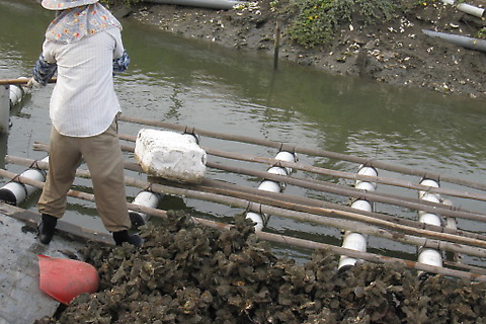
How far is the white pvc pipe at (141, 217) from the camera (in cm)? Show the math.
Edges: (158, 193), (133, 227)
Physical size ≈ 33.4 cm
Size in pixels = √((158 - 133)² + (227 - 193)²) = 42 px
Focal length ≈ 630 px
Depth = focal length × physical size / size in pixels = 630 × 33.4 / 42 = 501.0 cm
